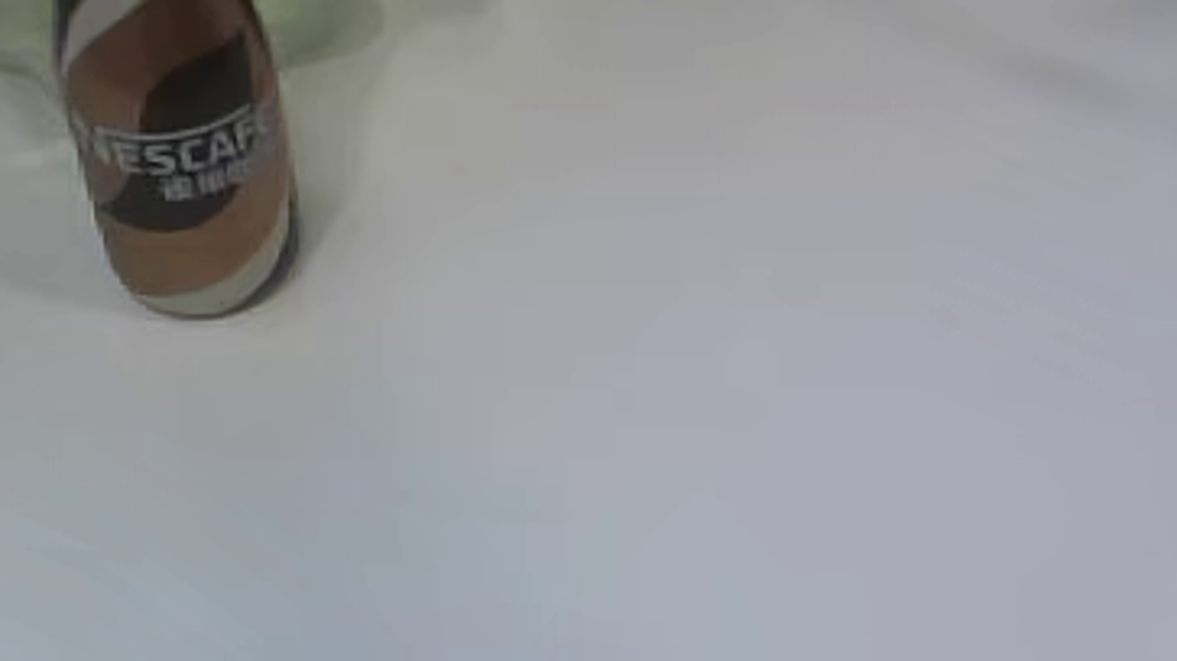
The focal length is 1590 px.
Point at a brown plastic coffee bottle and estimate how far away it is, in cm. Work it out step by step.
Pixel: (166, 66)
Opposite edges: (66, 90), (266, 47)
Apparent size = sqrt((266 - 66)^2 + (90 - 47)^2) = 205 px
Actual size ≈ 5.2 cm
Distance = focal length * actual size / apparent size = 1590 * 5.2 / 205 = 40.3 cm
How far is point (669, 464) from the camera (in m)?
0.430
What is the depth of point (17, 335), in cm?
46.6
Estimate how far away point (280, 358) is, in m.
0.458
